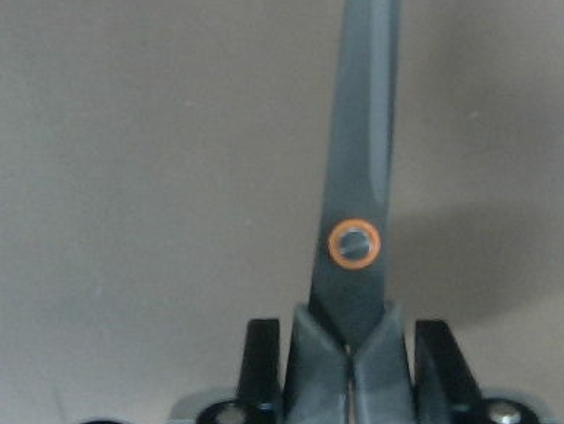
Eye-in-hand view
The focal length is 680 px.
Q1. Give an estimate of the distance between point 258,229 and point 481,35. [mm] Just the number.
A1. 78

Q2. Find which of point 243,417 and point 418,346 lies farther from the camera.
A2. point 418,346

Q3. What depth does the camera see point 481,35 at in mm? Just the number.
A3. 171

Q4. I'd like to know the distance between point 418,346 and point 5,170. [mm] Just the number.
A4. 118

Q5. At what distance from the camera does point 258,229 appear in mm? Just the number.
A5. 188

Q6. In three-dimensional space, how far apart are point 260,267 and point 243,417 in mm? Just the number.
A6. 76

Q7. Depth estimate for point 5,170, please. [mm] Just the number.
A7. 186

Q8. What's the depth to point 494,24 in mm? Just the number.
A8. 170

